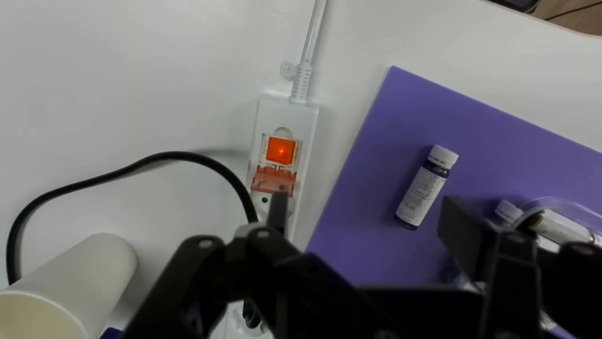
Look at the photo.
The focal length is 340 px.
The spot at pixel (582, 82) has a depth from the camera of 11.4 inches.
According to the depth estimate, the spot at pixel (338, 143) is 12.4 inches from the camera.
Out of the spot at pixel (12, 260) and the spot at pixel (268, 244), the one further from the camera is the spot at pixel (12, 260).
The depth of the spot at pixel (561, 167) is 12.4 inches.
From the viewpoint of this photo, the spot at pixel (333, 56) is 11.4 inches away.
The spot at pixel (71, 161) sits 12.9 inches from the camera.
